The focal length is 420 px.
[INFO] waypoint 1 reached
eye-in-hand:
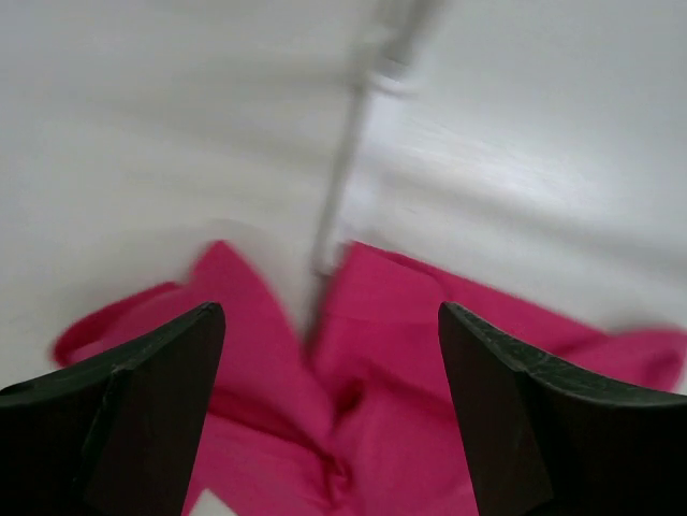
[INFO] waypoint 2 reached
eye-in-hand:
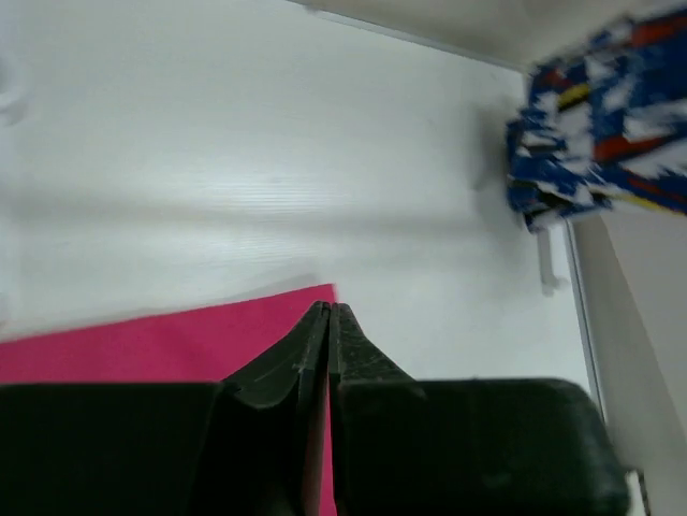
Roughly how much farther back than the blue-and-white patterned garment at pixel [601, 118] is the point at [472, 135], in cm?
approx. 14.2 centimeters
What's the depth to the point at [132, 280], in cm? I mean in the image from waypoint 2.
approx. 36.3 centimeters
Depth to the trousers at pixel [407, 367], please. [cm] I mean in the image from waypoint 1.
approx. 35.6 centimeters
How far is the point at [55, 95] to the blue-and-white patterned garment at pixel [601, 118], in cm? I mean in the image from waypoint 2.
approx. 55.5 centimeters
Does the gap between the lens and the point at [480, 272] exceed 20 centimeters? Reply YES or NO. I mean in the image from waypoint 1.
YES
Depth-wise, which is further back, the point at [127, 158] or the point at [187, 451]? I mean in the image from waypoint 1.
the point at [127, 158]
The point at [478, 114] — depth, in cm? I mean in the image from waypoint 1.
approx. 36.8 centimeters
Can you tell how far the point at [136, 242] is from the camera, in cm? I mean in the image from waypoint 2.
approx. 37.0 centimeters
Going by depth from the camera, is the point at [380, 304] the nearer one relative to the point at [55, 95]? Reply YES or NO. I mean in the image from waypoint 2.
NO
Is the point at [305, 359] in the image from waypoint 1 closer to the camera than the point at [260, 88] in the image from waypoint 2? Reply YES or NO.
YES
